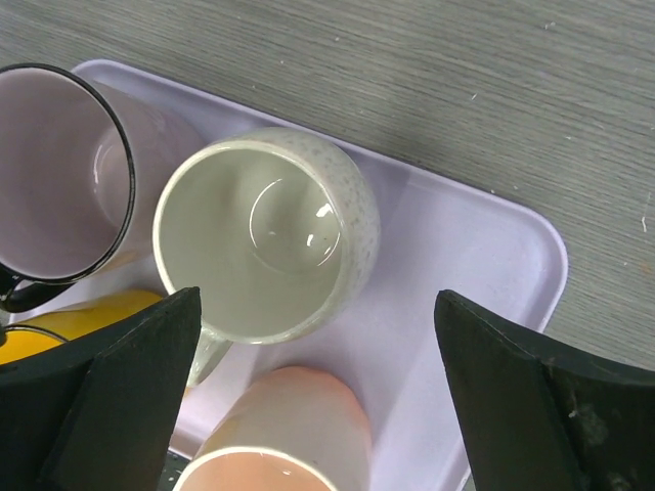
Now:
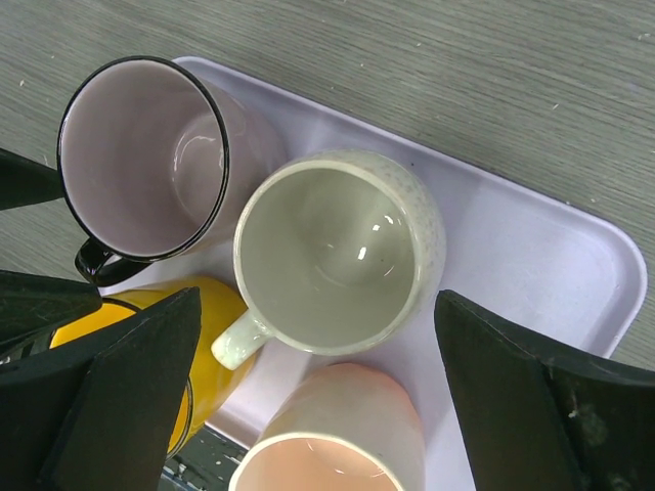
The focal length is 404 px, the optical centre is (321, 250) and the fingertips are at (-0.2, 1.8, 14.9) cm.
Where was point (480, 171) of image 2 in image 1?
[406, 165]
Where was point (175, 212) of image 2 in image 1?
[99, 226]
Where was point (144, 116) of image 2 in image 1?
[49, 126]
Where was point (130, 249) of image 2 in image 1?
[43, 272]
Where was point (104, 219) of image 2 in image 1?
[11, 242]
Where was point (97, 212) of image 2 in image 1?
[4, 234]
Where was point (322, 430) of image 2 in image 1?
[263, 442]
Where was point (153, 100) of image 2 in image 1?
[55, 109]
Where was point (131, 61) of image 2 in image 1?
[18, 70]
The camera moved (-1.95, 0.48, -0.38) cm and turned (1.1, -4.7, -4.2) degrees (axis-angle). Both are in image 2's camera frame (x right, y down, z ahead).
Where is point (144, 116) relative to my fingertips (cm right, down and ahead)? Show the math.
Match in image 1: (49, 126)
Lens distortion: small
Without the rotation = (49, 126) rotated by (-1.1, 4.7, 4.2) degrees = (105, 123)
Shift in x = 105 − 144 = -39 px
Pixels from centre = 105 − 321 = -216 px
Depth = (focal length × move right − pixels from centre × move ahead) / shift = (404 × (-1.95) − (-216) × (-0.38)) / (-39) = (-787.8 − 82.08) / (-39) = -869.88 / (-39) = 22.3 cm
Right of the camera ≈ -9.9 cm
Down from the camera ≈ -7.5 cm
From the fingertips = (right, down, depth) − fingertips = (-9.9, -7.5, 22.3) − (-0.2, 1.8, 14.9) = (-9.7, -9.3, 7.4) cm
Between the fingers? no
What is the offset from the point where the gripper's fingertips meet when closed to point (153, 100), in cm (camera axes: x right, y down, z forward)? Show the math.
Match in image 1: (55, 109)
Lens distortion: small
Without the rotation = (55, 109) rotated by (-1.1, 4.7, 4.2) degrees = (112, 107)
Shift in x = 112 − 153 = -41 px
Pixels from centre = 112 − 321 = -209 px
Depth = (focal length × move right − pixels from centre × move ahead) / shift = (404 × (-1.95) − (-209) × (-0.38)) / (-41) = (-787.8 − 79.42) / (-41) = -867.22 / (-41) = 21.2 cm
Right of the camera = (x − centre x) × depth / focal length = (153 − 321) × 21.2 / 404 = -8.8 cm
Down from the camera = (y − centre y) × depth / focal length = (100 − 250) × 21.2 / 404 = -7.9 cm
From the fingertips = (right, down, depth) − fingertips = (-8.8, -7.9, 21.2) − (-0.2, 1.8, 14.9) = (-8.6, -9.7, 6.3) cm
Between the fingers? no
